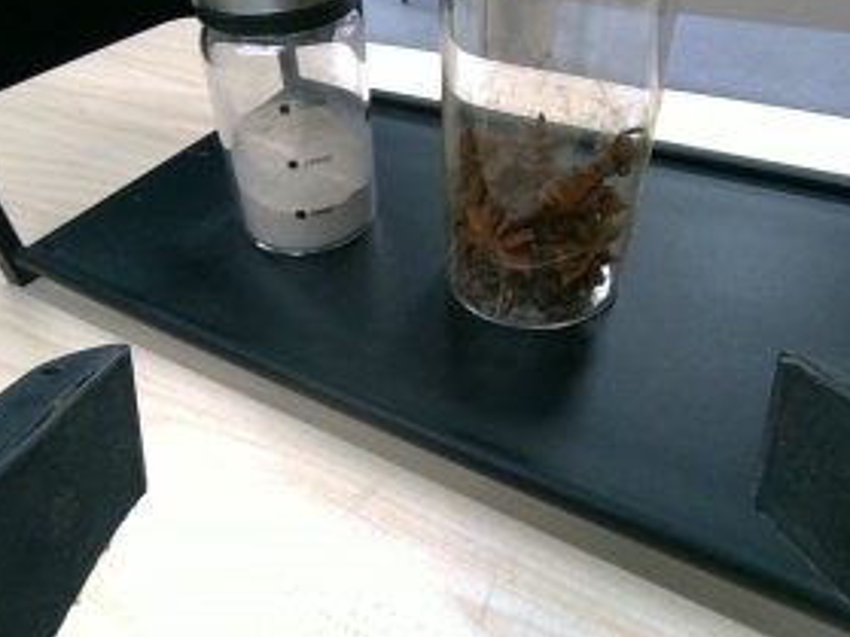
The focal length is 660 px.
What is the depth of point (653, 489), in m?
0.181
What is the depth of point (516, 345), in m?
0.225
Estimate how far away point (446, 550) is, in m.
0.179
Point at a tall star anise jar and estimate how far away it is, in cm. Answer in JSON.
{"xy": [556, 22], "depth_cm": 16.4}
